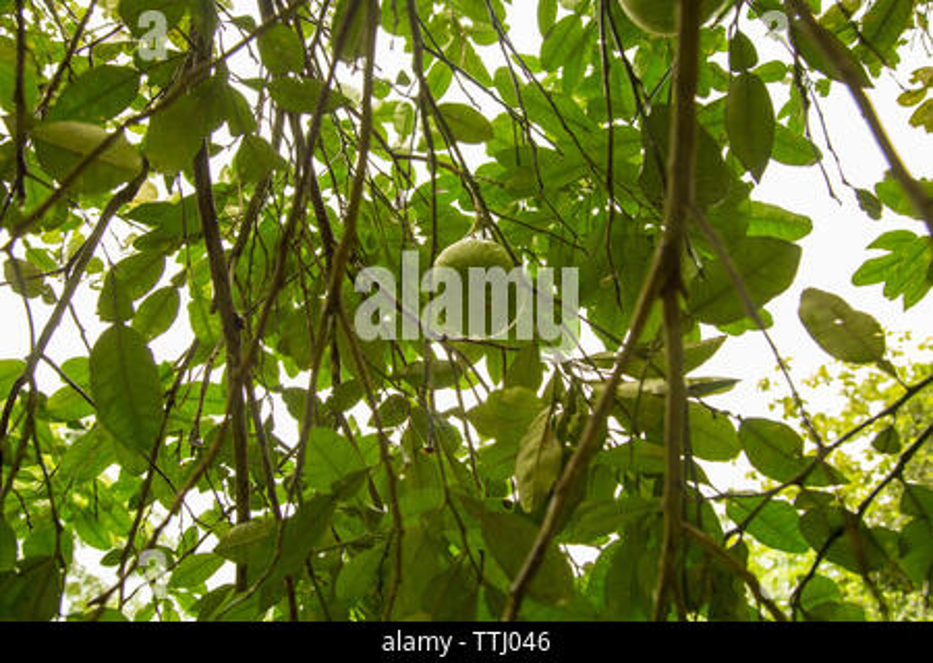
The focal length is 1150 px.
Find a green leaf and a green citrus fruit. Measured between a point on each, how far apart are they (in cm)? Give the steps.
Green leaf: pixel (127, 388), depth: about 98.6 cm
Green citrus fruit: pixel (463, 268), depth: about 104.4 cm
Gap in the image plane: about 30.7 cm
Depth gap = 104.4 - 98.6 = 5.8 cm
Distance = sqrt(gap in the image plane^2 + depth gap^2) = sqrt(30.7^2 + 5.8^2) = 31.2 cm
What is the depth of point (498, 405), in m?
0.970
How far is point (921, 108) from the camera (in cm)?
143.1
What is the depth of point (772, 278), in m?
0.942
